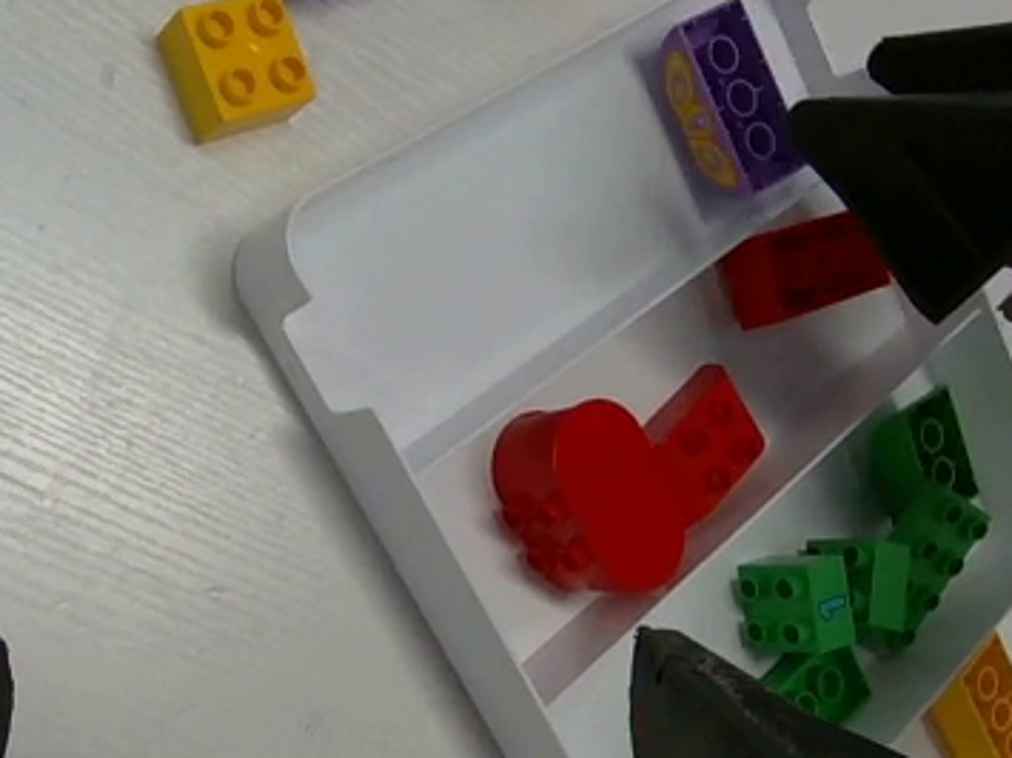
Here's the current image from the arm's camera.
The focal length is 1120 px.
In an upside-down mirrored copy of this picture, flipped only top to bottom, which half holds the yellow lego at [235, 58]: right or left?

left

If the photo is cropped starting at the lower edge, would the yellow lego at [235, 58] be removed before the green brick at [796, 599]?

no

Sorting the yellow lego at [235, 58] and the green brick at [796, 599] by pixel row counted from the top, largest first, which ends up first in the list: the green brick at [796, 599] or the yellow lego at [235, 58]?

the green brick

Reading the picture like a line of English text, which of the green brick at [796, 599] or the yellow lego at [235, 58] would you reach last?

the green brick

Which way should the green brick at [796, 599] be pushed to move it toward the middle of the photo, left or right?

left

